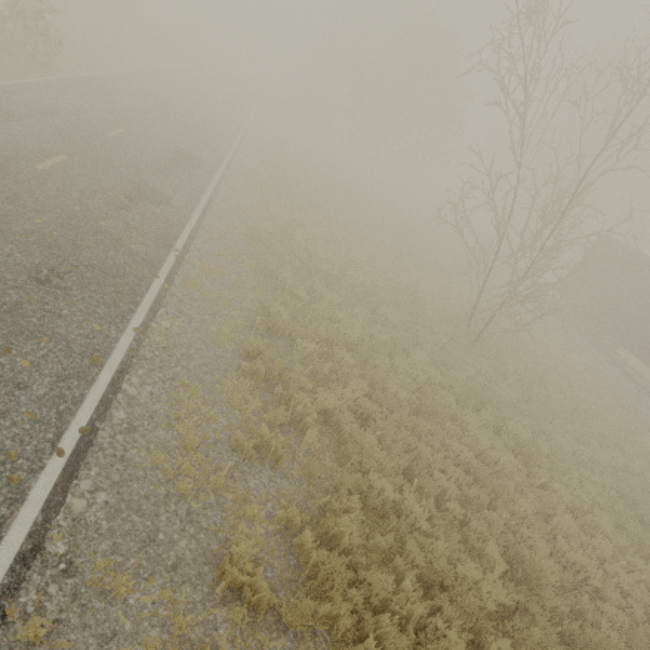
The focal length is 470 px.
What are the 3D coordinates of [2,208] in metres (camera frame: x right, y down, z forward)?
(-6.19, -2.26, 8.92)

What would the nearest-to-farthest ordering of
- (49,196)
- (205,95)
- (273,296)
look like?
(49,196)
(273,296)
(205,95)

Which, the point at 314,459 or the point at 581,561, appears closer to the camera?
the point at 314,459

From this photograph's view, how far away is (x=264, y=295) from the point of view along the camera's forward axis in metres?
12.0

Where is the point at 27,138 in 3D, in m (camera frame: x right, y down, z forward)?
(-7.78, -4.90, 12.05)

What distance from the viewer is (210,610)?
5187 mm

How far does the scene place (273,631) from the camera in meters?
5.44

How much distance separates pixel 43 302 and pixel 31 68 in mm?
15765

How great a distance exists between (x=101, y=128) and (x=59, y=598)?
598 inches

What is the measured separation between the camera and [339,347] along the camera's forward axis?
11.0 meters

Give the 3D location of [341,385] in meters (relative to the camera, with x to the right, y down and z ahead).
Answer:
(0.32, 1.18, 9.55)

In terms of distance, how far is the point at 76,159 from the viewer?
12473 millimetres

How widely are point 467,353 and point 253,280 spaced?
7455 millimetres

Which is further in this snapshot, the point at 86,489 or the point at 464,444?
the point at 464,444

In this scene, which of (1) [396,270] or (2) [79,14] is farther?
(2) [79,14]

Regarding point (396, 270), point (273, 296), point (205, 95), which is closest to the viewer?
point (273, 296)

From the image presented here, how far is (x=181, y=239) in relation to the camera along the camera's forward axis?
11956 mm

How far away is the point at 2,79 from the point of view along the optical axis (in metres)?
15.5

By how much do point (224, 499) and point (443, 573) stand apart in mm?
3455

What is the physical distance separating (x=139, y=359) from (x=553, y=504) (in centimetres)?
875

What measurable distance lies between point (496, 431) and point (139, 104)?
787 inches

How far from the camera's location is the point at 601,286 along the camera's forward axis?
79.5 feet
